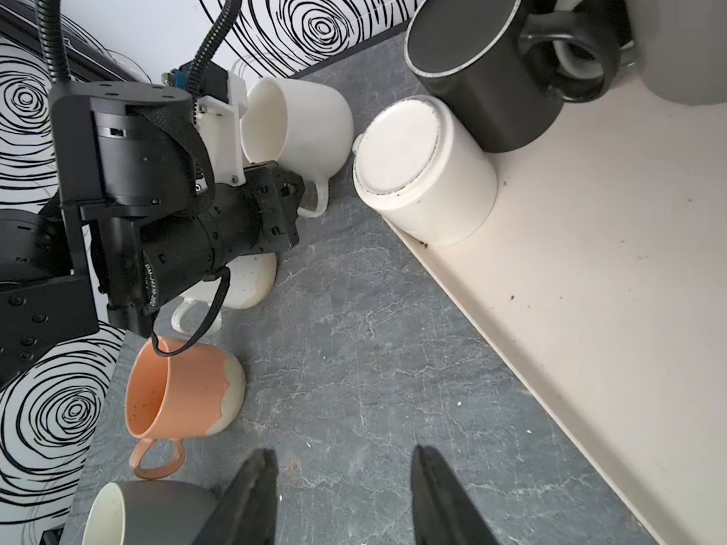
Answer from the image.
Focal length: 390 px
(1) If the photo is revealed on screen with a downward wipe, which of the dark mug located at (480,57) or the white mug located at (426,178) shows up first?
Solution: The dark mug
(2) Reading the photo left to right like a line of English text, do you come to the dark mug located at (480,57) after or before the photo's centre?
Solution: After
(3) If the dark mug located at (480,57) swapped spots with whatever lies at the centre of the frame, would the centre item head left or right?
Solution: Right
